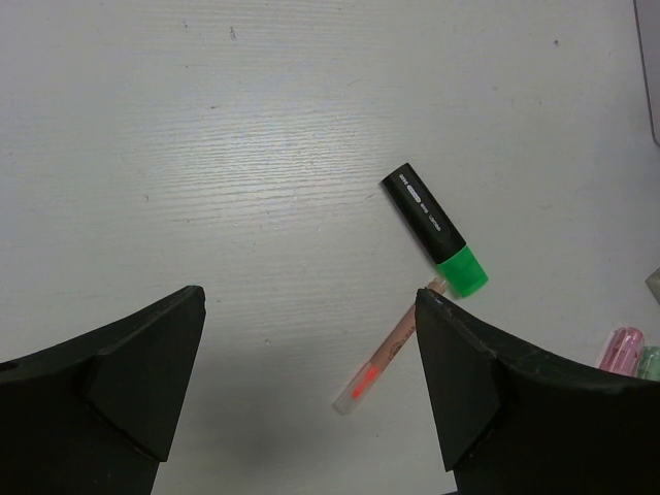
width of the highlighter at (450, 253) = 2.5 centimeters.
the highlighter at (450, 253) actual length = 10.4 centimeters.
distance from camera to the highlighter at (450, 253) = 28.7 centimeters.
